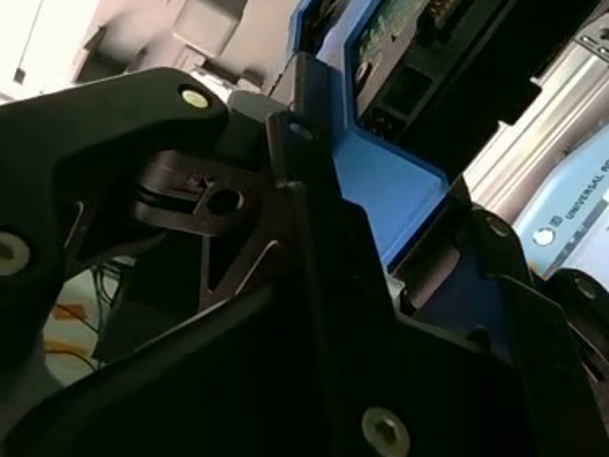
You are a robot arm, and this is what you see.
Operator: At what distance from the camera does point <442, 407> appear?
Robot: 8.2 centimetres
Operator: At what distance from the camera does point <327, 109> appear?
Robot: 13.7 centimetres
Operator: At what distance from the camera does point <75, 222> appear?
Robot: 9.4 centimetres
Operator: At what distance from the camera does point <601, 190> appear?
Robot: 50.0 centimetres
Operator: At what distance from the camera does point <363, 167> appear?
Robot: 12.8 centimetres
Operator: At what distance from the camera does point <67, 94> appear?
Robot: 9.4 centimetres
